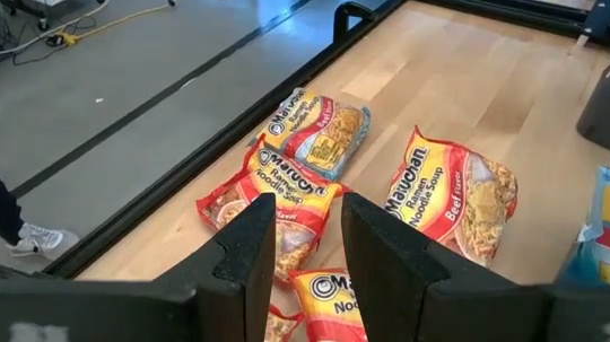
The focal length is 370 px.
[request] Does the crinkly red-and-yellow Maruchan packet seen at x=323, y=287 sit on the left-hand side of the gripper in this picture? (yes/no)
[reply] no
[request] Project the fingertip-to-crinkly red-and-yellow Maruchan packet seen at x=323, y=287 vector onto the approach axis: how long is it?
[reply] 149 millimeters ahead.
[request] How far left or right of the fingertips is the red Maruchan packet seen at x=281, y=325?
[reply] About 4 millimeters left, I think.
[request] in the cam frame, jaws up or down toward the red Maruchan packet seen at x=281, y=325
[reply] Down in the wrist-cam view.
[request] How far is the red Maruchan packet seen at x=281, y=325 in front of your fingers, counting only the gripper's forward direction?
[reply] Approx. 127 millimeters.
